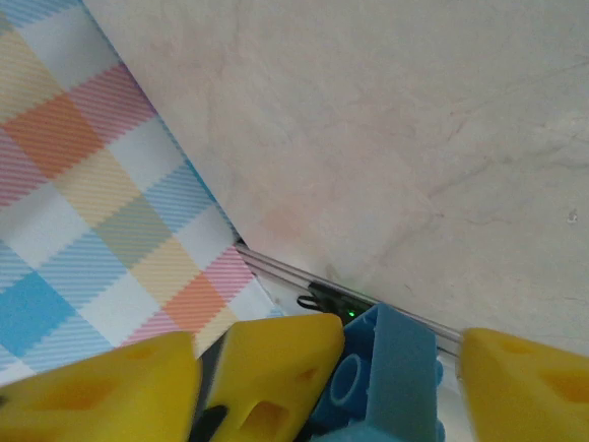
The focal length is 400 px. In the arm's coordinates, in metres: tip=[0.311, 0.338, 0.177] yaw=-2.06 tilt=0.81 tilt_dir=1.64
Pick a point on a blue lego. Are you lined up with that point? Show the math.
Blue lego: at (378, 398)
Where the gripper would land if lowered vertically: (572, 62)
Gap right in the picture ~ 0.015 m (measured parallel to the ground, though from here the point appears left of the landing spot)
Gap up in the picture ~ 0.000 m
Picture right, in the arm's axes = (cos(yaw), sin(yaw)) = (cos(-2.06), sin(-2.06)) = (-0.470, -0.883)
Picture up, in the arm's axes = (-sin(yaw), cos(yaw)) = (0.883, -0.470)
Move = gap right * picture right + gap up * picture up = 0.015 * (-0.470, -0.883) + 0.000 * (0.883, -0.470) = (-0.007, -0.013) m
Goal = tip + move = (0.311, 0.338) + (-0.007, -0.013) = (0.304, 0.325) m
Distance to move = sqrt((-0.007)**2 + (-0.013)**2) = 0.015 m
Lined up (within 0.02 m)? 0.015 < 0.02, so yes
